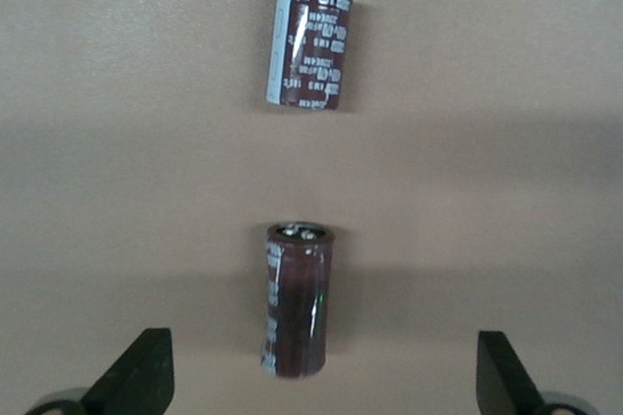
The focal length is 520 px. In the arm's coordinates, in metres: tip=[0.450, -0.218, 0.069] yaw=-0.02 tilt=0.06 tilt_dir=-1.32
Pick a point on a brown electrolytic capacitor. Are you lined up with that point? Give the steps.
Brown electrolytic capacitor: pixel (297, 245)
Going straight down, the gripper lands at: (330, 291)
Offset right in the image ≈ -0.012 m
Offset up in the image ≈ 0.023 m
Image right, in the arm's axes = (cos(yaw), sin(yaw)) = (cos(-0.02), sin(-0.02)) = (1.000, -0.020)
Image up, in the arm's axes = (-sin(yaw), cos(yaw)) = (0.020, 1.000)
Move = offset right * image right + offset up * image up = -0.012 * (1.000, -0.020) + 0.023 * (0.020, 1.000) = (-0.012, 0.023) m
New position = tip + move = (0.450, -0.218) + (-0.012, 0.023) = (0.438, -0.195) m
Length of the move = sqrt((-0.012)^2 + 0.023^2) = 0.026 m
Lined up (within 0.02 m)? 0.026 >= 0.02, so no
